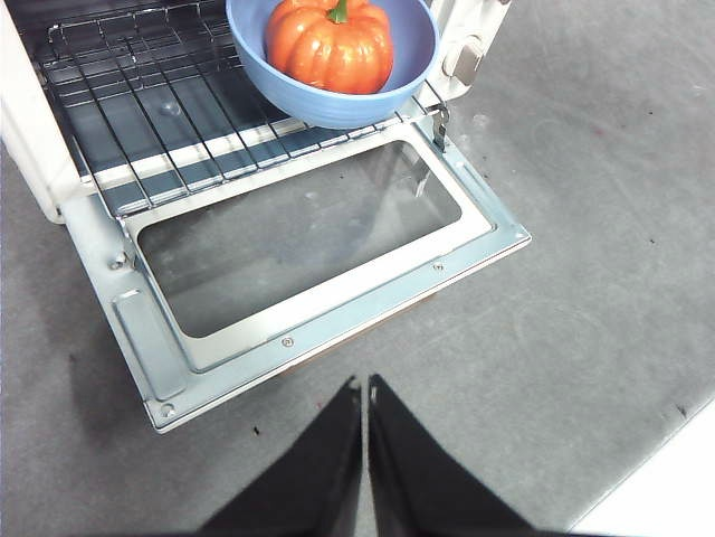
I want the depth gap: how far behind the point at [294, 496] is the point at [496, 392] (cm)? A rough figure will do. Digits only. 30
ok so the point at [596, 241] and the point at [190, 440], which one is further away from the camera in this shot point at [596, 241]
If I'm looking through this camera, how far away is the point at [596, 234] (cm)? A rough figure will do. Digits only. 47
